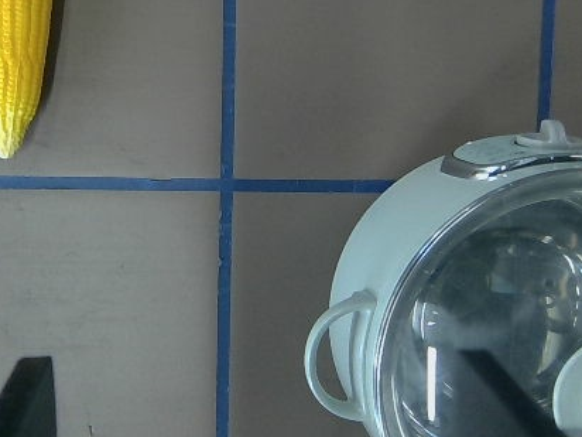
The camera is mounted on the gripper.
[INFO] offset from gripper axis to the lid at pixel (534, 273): right: 8.7 inches, down: 2.7 inches
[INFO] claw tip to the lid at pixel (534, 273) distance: 14.5 inches
